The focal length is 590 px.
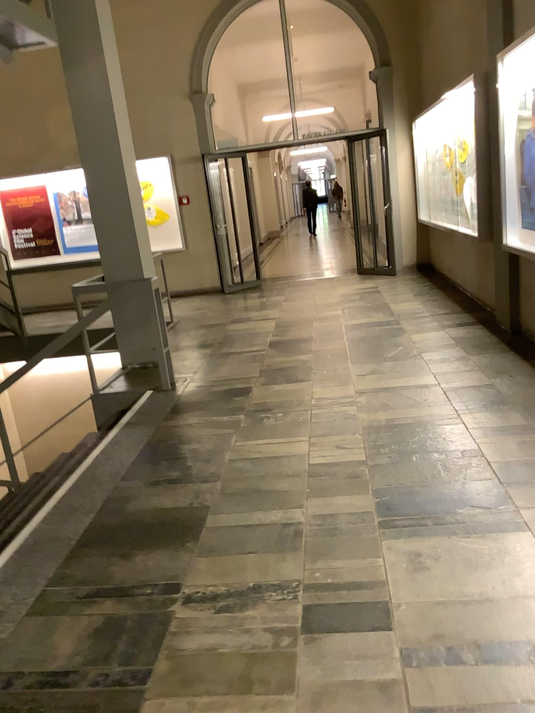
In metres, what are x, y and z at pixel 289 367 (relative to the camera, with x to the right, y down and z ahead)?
(0.18, 0.11, 4.85)

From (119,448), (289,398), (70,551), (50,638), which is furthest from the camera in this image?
(289,398)

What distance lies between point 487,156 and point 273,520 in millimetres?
3704

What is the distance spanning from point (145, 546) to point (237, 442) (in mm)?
1099

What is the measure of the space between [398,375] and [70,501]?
243 centimetres

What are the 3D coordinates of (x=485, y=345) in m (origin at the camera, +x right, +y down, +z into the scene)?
(1.77, -0.07, 4.82)

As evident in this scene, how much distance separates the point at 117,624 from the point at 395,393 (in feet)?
8.11

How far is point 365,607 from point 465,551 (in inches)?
19.2

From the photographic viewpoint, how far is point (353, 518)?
2566 mm

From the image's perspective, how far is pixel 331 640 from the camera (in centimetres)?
188

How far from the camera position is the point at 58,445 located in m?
4.99

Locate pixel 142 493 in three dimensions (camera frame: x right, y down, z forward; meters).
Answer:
(-0.66, 0.72, 3.06)

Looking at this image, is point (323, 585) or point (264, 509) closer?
point (323, 585)

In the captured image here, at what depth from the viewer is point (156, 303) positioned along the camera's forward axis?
15.4 feet

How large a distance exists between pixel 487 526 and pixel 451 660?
753mm

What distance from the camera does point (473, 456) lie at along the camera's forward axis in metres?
2.97

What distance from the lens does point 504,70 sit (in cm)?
434

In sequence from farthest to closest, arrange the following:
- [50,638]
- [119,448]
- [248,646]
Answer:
[119,448], [50,638], [248,646]

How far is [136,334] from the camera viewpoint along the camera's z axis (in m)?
4.76

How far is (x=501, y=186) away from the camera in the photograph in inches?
185

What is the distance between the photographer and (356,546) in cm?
236

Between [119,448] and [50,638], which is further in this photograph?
[119,448]
